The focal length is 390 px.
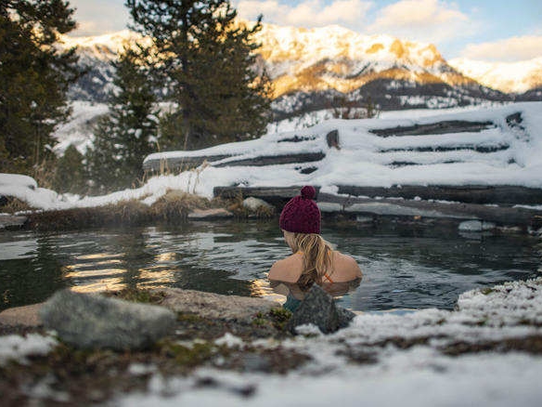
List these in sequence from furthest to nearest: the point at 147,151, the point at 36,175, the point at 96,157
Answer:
the point at 96,157, the point at 147,151, the point at 36,175

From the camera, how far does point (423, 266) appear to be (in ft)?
14.9

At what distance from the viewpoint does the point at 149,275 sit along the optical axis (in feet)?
14.2

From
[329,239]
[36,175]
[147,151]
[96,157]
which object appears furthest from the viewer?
[96,157]

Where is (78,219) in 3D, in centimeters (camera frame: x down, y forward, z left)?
(36, 903, 426)

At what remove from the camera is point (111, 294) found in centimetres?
298

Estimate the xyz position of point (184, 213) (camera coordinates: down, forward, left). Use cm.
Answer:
(25, 1011, 218)

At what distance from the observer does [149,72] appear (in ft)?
56.3

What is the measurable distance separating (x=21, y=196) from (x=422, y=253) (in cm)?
904

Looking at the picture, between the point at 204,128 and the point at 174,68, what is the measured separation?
281 cm

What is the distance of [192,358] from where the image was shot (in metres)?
1.43

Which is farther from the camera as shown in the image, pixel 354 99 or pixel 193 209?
pixel 354 99

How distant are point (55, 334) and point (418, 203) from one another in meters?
7.12

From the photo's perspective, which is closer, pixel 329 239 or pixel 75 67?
pixel 329 239

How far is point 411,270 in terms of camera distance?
4371 mm

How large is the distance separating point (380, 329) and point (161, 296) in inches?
65.2

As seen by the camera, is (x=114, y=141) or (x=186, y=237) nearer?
(x=186, y=237)

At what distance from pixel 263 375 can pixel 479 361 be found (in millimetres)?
670

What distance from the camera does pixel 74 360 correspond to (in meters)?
1.39

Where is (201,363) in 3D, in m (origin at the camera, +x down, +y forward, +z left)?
(0.55, 1.37, 0.23)

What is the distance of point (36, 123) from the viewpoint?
636 inches

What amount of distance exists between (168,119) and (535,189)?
56.3 ft

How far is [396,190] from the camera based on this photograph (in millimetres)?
8147
